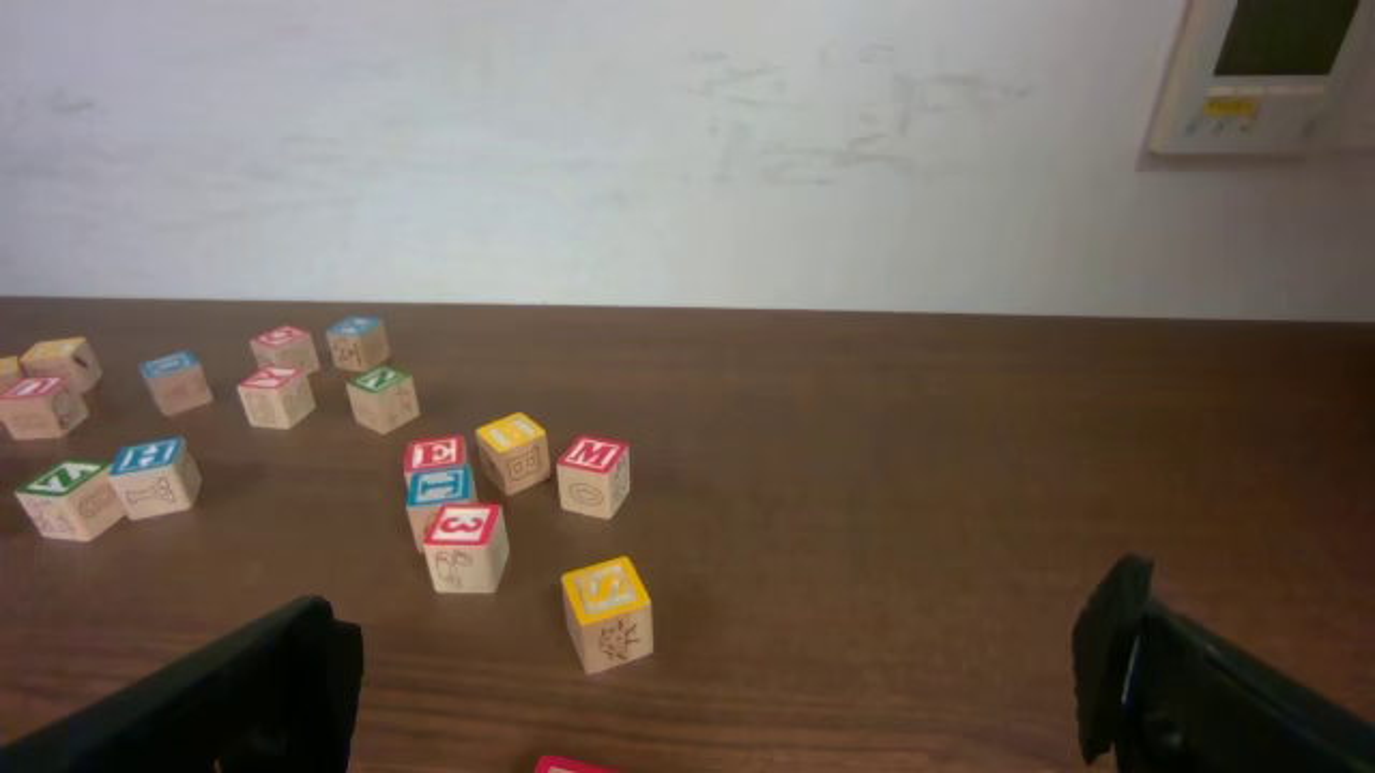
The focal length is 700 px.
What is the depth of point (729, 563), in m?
0.351
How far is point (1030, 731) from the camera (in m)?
0.269
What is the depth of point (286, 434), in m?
0.453
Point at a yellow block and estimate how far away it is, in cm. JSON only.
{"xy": [604, 589], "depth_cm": 29.3}
